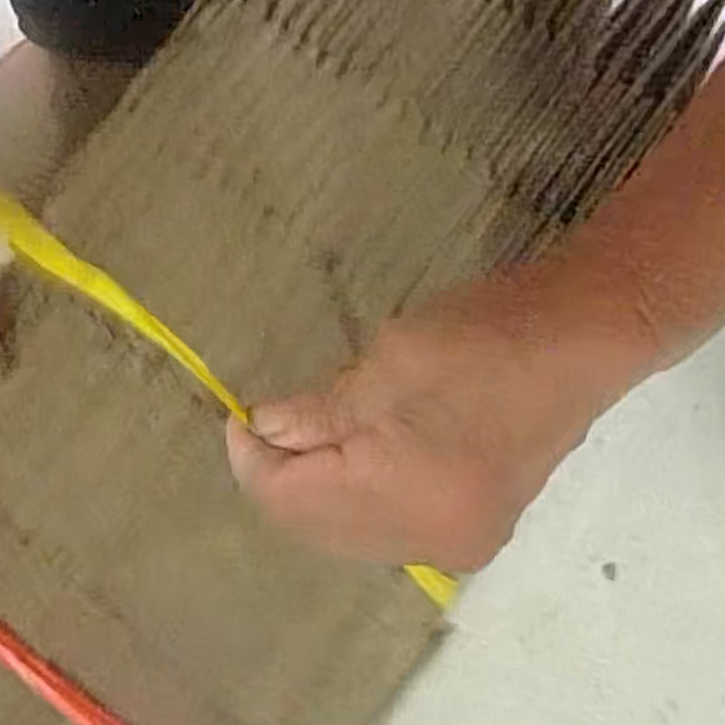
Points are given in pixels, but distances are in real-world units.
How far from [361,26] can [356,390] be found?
22.5cm

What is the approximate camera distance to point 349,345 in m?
0.334

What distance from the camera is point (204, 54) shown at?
364 millimetres

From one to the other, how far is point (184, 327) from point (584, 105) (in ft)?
0.706

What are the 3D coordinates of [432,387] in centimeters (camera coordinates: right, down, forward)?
(1.7, 0.6, 20.8)

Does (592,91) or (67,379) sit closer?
(67,379)

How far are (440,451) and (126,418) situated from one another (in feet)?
0.523

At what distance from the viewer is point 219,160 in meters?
0.349

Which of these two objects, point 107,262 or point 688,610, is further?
point 688,610

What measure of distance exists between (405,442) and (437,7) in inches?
10.60

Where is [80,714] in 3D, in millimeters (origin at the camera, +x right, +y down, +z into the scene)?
(-96, 119, 273)

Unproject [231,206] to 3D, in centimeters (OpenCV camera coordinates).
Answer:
(-5.7, -6.8, 34.4)

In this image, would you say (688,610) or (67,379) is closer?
(67,379)

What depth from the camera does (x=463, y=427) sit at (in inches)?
8.01

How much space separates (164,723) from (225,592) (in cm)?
4.8

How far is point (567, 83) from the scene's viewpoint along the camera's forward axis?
1.288 feet

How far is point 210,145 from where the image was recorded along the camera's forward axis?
1.148 ft

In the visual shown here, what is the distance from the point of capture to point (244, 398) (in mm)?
325

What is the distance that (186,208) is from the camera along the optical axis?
1.116 ft

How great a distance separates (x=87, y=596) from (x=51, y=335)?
4.02 inches

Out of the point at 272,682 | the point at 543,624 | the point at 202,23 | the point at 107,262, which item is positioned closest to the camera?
the point at 272,682

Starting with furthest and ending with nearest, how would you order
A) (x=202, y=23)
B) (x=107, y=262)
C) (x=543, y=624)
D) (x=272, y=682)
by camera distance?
(x=543, y=624)
(x=202, y=23)
(x=107, y=262)
(x=272, y=682)

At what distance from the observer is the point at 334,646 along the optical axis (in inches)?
11.84
